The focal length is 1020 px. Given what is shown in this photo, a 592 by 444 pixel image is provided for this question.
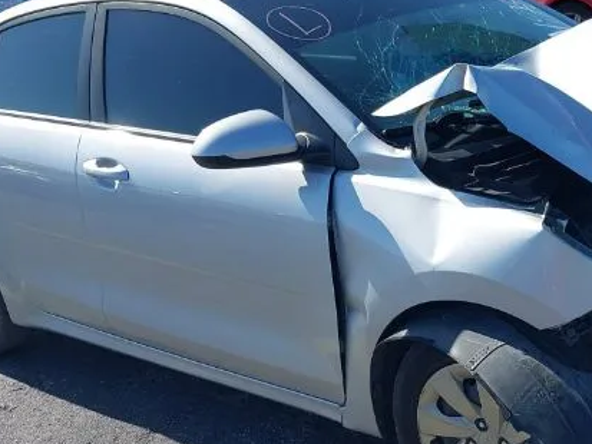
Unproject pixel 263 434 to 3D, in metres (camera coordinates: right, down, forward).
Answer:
(-0.13, 0.83, 4.02)

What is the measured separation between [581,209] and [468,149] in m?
0.42

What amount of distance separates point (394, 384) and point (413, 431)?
0.52 ft

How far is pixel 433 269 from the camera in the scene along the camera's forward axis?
9.47ft

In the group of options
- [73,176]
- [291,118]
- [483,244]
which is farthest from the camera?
[73,176]

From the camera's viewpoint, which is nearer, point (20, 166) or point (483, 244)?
point (483, 244)

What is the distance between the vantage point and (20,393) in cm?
477

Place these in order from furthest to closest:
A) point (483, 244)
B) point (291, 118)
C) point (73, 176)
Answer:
1. point (73, 176)
2. point (291, 118)
3. point (483, 244)

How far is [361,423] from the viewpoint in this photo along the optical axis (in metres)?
3.31

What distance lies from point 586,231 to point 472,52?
1.17 metres

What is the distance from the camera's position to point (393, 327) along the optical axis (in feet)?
10.1

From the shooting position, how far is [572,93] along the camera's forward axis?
9.73 feet

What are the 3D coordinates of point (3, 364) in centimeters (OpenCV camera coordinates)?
(-140, 69, 512)

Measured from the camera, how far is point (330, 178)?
3.21 m

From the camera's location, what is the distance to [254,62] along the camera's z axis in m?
3.50

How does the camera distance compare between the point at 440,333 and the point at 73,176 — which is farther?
the point at 73,176

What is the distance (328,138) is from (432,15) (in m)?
0.93

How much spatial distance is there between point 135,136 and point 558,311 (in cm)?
186

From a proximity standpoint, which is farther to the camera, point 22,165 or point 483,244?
point 22,165

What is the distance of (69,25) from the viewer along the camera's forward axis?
4327 mm

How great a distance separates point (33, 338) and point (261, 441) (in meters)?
1.76

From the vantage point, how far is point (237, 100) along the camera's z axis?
3558mm

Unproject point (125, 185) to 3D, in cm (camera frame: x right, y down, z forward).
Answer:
(-62, -13, 383)
